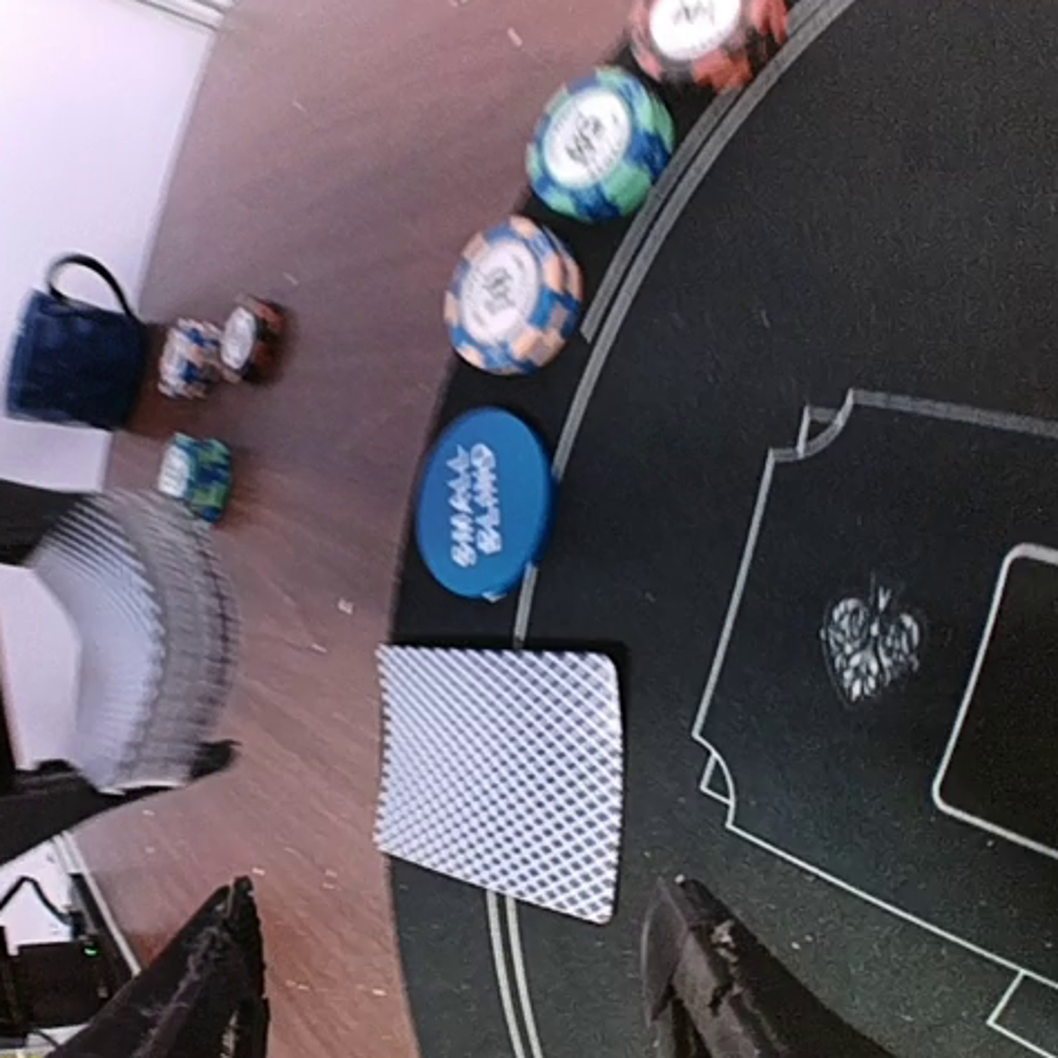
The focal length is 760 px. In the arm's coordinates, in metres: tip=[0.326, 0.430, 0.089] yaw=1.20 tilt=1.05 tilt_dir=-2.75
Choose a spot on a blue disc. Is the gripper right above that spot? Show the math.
Blue disc: at (487, 478)
Where the gripper would land: (726, 846)
Gap right in the image ≈ -0.057 m
Gap up in the image ≈ 0.089 m
Image right, in the arm's axes = (cos(yaw), sin(yaw)) = (cos(1.20), sin(1.20)) = (0.362, 0.932)
Image up, in the arm's axes = (-sin(yaw), cos(yaw)) = (-0.932, 0.362)
Move = gap right × image right + gap up × image up = -0.057 × (0.362, 0.932) + 0.089 × (-0.932, 0.362) = (-0.104, -0.021) m
New position = tip + move = (0.326, 0.430) + (-0.104, -0.021) = (0.222, 0.409) m
Length of the move = √((-0.104)² + (-0.021)²) = 0.106 m
Lined up (within 0.02 m)? 0.106 ≥ 0.02, so no
